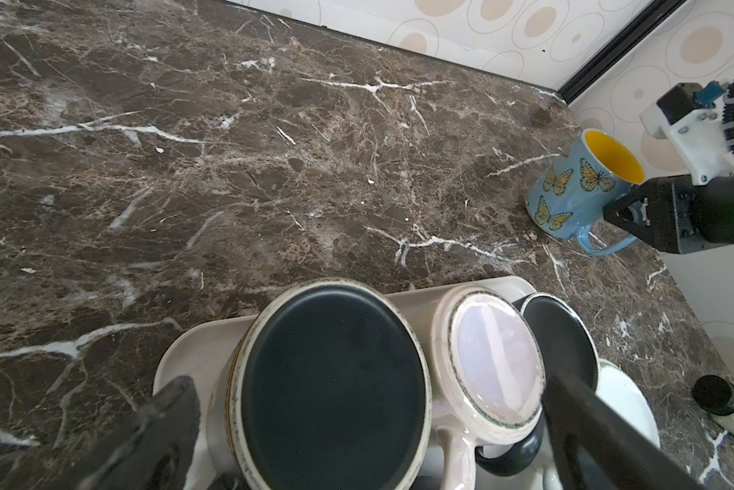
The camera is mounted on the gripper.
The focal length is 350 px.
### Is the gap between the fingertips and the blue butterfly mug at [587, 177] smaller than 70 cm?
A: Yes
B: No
A

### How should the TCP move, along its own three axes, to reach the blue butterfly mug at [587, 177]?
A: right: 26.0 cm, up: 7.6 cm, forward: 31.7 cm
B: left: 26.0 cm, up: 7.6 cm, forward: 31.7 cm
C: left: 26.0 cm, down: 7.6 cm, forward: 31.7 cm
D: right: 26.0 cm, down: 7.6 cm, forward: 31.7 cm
D

